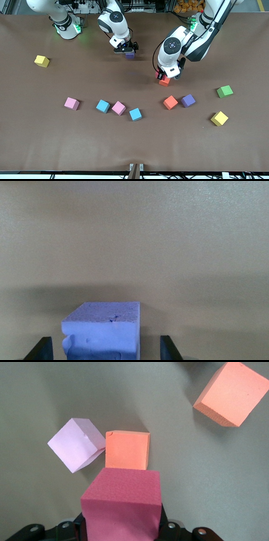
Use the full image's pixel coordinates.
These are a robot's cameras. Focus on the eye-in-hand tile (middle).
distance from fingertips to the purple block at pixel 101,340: 3.8 cm
